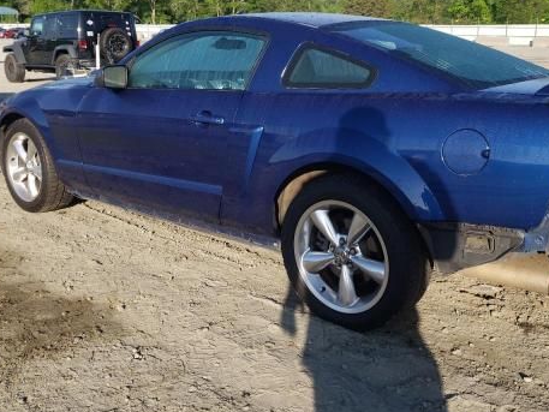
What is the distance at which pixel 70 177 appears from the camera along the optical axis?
4.67m

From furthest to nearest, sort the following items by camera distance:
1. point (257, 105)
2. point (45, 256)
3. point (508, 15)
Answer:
point (508, 15) → point (45, 256) → point (257, 105)

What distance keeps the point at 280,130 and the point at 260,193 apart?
0.38 metres

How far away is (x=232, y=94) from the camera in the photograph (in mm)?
3434

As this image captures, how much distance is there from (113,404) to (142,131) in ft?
6.02

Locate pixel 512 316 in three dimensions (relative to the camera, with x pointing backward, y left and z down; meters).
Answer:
(-3.22, -1.28, 0.60)

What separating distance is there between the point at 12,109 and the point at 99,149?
1.25m

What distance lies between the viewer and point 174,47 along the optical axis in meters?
3.90

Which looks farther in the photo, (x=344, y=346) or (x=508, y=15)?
(x=508, y=15)

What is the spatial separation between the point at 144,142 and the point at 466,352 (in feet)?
7.53

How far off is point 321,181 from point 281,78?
2.10 feet

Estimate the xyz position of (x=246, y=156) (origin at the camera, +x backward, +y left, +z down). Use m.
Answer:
(-3.31, 0.15, -0.27)

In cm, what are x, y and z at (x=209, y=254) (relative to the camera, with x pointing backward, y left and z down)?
(-418, 44, 32)

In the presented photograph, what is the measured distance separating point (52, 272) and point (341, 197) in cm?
206

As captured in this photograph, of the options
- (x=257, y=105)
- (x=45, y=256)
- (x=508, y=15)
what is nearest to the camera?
(x=257, y=105)

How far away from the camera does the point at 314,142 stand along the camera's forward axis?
3.01 m

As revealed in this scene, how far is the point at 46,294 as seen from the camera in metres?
3.63

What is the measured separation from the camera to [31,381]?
2.77 metres

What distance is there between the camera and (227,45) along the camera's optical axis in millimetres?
3618

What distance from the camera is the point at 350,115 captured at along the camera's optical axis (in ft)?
9.58

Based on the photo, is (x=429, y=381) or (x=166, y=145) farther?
(x=166, y=145)

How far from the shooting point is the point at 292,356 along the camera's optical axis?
288 centimetres

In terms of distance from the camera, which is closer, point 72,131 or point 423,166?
point 423,166
